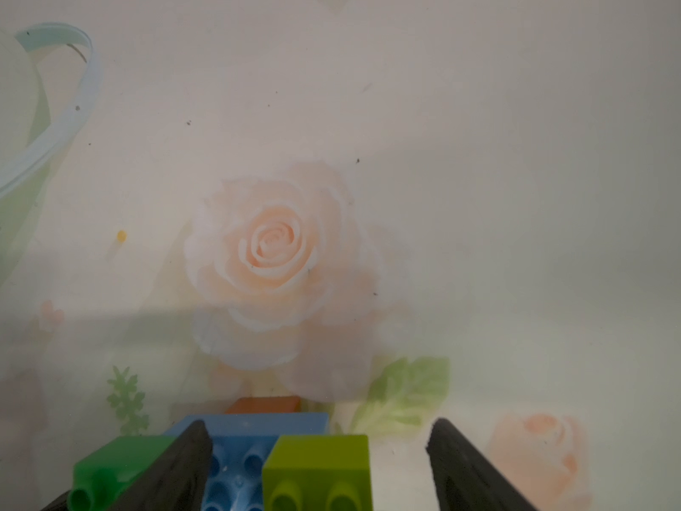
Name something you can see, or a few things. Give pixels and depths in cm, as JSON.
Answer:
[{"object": "green brick", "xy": [112, 465], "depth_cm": 8.4}, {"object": "lime brick", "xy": [316, 469], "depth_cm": 7.6}]

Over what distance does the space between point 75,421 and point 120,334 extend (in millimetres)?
51

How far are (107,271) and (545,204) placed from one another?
0.23 m

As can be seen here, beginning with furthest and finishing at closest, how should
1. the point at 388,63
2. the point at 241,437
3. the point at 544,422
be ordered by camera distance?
the point at 388,63 > the point at 544,422 > the point at 241,437

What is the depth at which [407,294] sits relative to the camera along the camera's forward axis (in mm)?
141

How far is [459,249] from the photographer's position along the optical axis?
142 mm

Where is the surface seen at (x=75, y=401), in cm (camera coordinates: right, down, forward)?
(-14.7, 7.5, 14.4)

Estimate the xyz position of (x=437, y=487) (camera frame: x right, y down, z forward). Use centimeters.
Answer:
(2.9, 6.7, 8.8)

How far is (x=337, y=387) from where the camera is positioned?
5.43 inches

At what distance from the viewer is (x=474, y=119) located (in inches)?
5.80

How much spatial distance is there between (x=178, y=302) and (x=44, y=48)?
6.78 inches

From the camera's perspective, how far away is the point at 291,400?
5.34 inches

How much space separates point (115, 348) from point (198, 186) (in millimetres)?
94

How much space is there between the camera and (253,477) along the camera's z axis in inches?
3.65

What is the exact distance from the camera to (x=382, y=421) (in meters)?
0.14

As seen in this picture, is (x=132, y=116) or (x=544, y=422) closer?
(x=544, y=422)

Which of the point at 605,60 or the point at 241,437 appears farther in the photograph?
the point at 605,60

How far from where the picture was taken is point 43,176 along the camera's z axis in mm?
158
